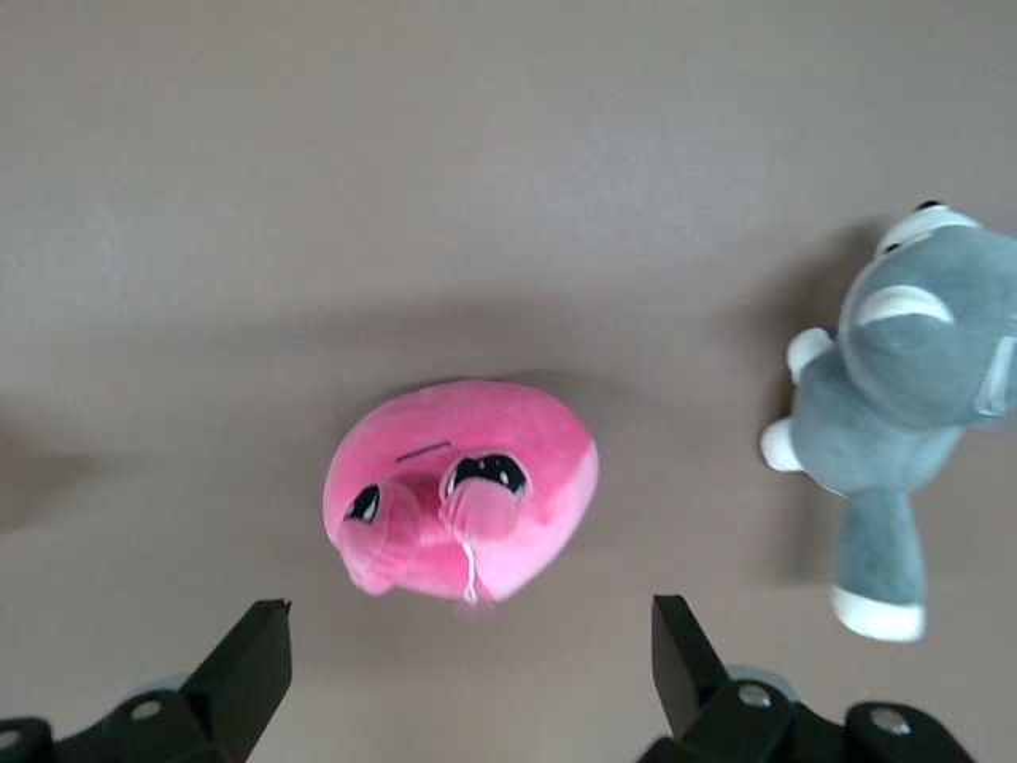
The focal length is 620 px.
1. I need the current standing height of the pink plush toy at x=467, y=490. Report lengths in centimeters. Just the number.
19.1
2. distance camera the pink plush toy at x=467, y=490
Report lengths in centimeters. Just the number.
30.9
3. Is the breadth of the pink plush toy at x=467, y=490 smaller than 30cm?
yes
